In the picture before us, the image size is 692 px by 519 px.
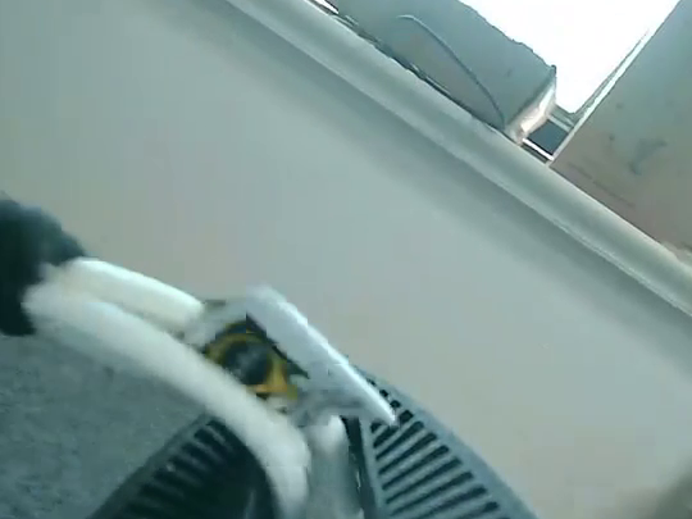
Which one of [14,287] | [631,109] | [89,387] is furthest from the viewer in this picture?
[631,109]

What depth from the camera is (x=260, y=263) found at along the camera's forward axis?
497mm

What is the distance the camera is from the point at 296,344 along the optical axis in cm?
11.0

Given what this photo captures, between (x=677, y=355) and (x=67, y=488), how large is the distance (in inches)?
18.72

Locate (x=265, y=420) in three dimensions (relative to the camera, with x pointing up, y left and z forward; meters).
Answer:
(-0.028, 0.014, 0.102)

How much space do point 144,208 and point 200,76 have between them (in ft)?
0.39

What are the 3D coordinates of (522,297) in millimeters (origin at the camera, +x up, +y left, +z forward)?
(-33, -151, 492)

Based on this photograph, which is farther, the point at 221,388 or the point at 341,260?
the point at 341,260

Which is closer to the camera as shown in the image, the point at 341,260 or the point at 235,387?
the point at 235,387

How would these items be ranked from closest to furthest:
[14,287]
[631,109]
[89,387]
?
[14,287], [89,387], [631,109]

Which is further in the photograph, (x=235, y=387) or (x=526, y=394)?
(x=526, y=394)

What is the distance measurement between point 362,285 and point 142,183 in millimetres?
201

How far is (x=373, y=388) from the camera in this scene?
107mm

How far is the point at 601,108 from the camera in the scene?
0.48 meters

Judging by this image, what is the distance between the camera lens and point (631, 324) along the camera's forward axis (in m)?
0.49

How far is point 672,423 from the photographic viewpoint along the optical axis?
516mm

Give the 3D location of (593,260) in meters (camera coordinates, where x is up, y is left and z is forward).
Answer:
(-0.001, -0.208, 0.479)

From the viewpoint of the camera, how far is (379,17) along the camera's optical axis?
1.464ft

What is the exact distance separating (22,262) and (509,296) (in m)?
0.44

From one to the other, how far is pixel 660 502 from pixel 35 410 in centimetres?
53.8

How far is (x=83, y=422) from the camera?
0.36m

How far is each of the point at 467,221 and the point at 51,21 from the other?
14.26 inches

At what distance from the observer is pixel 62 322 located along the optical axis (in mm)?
97
